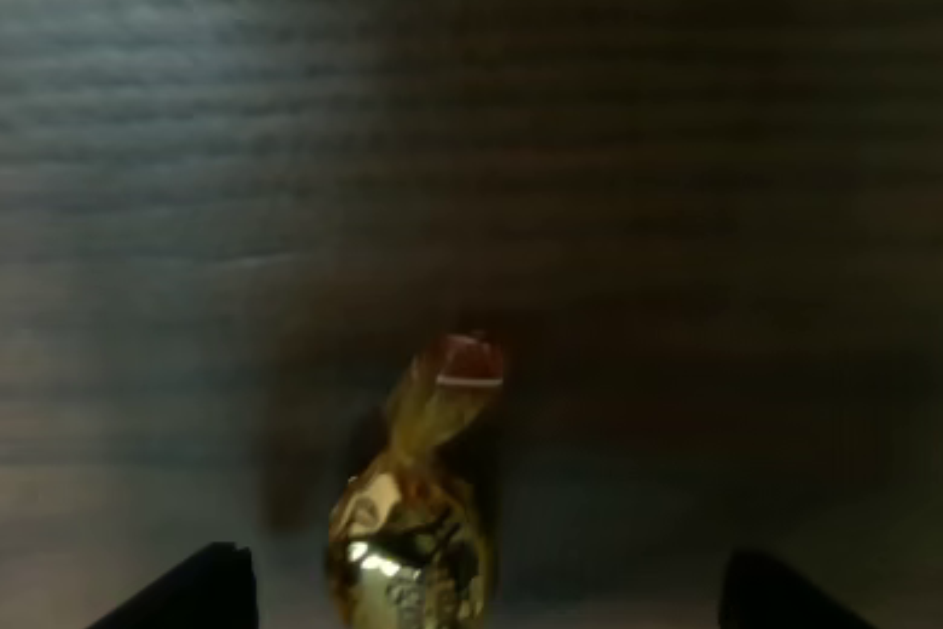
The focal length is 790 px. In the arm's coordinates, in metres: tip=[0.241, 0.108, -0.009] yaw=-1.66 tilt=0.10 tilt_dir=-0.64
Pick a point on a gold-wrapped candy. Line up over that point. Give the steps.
Gold-wrapped candy: at (419, 531)
Where the gripper would land: (500, 550)
Error right in the image ≈ -0.010 m
Error up in the image ≈ 0.006 m
Image right, in the arm's axes = (cos(yaw), sin(yaw)) = (cos(-1.66), sin(-1.66)) = (-0.089, -0.996)
Image up, in the arm's axes = (-sin(yaw), cos(yaw)) = (0.996, -0.089)
Move = error right · image right + error up · image up = -0.010 · (-0.089, -0.996) + 0.006 · (0.996, -0.089) = (0.007, 0.009) m
Goal = tip + move = (0.241, 0.108) + (0.007, 0.009) = (0.248, 0.117) m
Distance to move = √(0.007² + 0.009²) = 0.011 m
Lined up to begin with (within 0.02 m)? 0.011 < 0.02, so yes
